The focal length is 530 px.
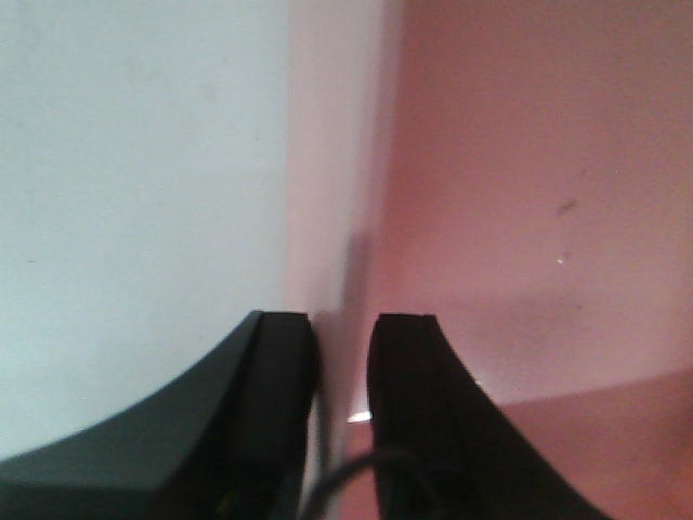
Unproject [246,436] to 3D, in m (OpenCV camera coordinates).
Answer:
(-0.012, 0.028, 0.076)

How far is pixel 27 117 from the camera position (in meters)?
0.177

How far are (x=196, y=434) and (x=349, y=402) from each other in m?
0.046

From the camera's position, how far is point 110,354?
0.226m

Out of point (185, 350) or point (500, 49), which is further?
point (185, 350)

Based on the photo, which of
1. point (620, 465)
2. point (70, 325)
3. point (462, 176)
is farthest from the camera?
point (620, 465)

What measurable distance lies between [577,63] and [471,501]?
15.0cm

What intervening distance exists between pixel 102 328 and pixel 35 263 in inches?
1.39

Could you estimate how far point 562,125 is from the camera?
0.587ft

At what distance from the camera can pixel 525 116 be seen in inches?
6.95

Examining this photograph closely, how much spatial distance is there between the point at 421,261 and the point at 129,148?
0.363ft

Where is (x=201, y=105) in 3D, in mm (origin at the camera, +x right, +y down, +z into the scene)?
(-46, -45, 186)

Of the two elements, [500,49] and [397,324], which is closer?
[397,324]

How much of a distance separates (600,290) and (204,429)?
178 mm

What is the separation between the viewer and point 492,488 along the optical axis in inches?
2.44

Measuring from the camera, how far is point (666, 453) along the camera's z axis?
0.788ft

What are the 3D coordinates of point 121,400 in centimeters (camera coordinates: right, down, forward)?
(-9.2, 7.1, 23.4)

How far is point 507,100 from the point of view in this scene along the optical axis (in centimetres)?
17.4

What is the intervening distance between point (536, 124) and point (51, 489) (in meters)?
0.168

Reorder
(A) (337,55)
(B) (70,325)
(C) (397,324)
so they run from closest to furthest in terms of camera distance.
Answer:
1. (C) (397,324)
2. (A) (337,55)
3. (B) (70,325)

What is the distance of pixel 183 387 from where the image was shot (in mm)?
82

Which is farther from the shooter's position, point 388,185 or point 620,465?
point 620,465

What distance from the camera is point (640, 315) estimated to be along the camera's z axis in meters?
0.211
